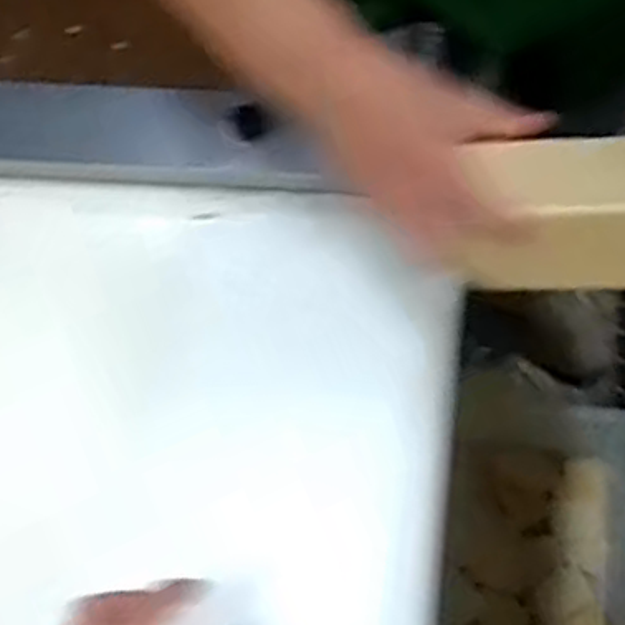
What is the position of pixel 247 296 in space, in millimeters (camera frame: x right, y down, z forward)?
(-43, -12, 698)

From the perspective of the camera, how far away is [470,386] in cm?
152.6

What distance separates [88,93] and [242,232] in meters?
0.16

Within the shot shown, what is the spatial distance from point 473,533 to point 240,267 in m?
0.78

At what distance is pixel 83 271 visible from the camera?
0.71 metres

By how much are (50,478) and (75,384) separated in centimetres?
6.3

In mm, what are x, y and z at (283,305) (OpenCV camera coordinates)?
(-19, -6, 692)

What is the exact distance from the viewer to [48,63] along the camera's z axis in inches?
81.75

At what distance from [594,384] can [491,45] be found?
3.115 ft

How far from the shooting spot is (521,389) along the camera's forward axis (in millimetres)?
1505

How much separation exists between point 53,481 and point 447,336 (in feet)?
0.87

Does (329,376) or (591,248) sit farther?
(329,376)

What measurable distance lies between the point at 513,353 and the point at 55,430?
101.0 cm

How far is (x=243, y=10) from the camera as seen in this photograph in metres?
0.57

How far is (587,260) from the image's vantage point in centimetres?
58.2

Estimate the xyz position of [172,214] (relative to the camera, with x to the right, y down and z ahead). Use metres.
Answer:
(-0.096, -0.070, 0.716)

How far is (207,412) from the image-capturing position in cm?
68.4

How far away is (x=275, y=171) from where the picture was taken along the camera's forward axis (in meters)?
0.70

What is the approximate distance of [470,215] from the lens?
1.863ft
